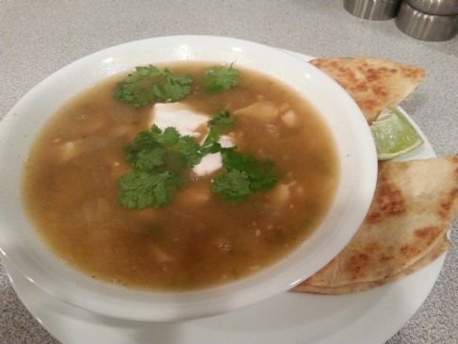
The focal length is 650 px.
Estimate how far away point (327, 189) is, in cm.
32.7
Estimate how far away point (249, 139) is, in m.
0.36
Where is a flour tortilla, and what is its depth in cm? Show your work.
Location: (372, 80)
Opposite edges: (310, 62), (414, 89)
Span in pixels = √((414 - 310)² + (89 - 62)²) = 107 px
Actual span ≈ 6.6 cm
Depth = focal length · actual span / span in pixels = 650 · 6.6 / 107 = 40.1 cm
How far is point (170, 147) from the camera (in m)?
0.36
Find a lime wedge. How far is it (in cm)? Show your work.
Location: (394, 134)
Opposite edges: (384, 108), (402, 154)
Span in pixels = √((402 - 384)² + (154 - 108)²) = 49 px
Actual span ≈ 2.8 cm
Depth = focal length · actual span / span in pixels = 650 · 2.8 / 49 = 37.1 cm
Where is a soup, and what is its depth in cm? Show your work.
Location: (195, 203)
Opposite edges: (25, 200), (336, 166)
Span in pixels = √((336 - 25)² + (200 - 166)²) = 313 px
Actual span ≈ 15.7 cm
Depth = focal length · actual span / span in pixels = 650 · 15.7 / 313 = 32.6 cm
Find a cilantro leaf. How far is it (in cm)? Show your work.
Location: (155, 167)
Opposite edges: (124, 205), (181, 136)
Span in pixels = √((181 - 124)² + (205 - 136)²) = 89 px
Actual span ≈ 4.7 cm
Depth = focal length · actual span / span in pixels = 650 · 4.7 / 89 = 34.3 cm
